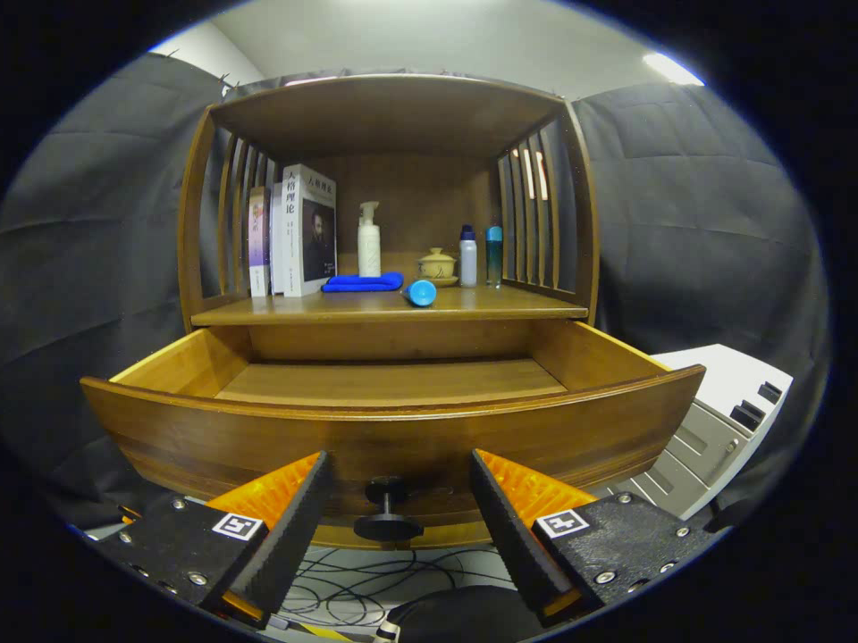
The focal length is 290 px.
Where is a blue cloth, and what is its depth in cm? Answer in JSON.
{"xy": [348, 282], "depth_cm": 51.0}
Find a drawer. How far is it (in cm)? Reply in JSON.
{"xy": [395, 394], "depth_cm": 37.0}
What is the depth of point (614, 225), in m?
0.90
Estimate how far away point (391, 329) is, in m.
0.47
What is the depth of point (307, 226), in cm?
46.2
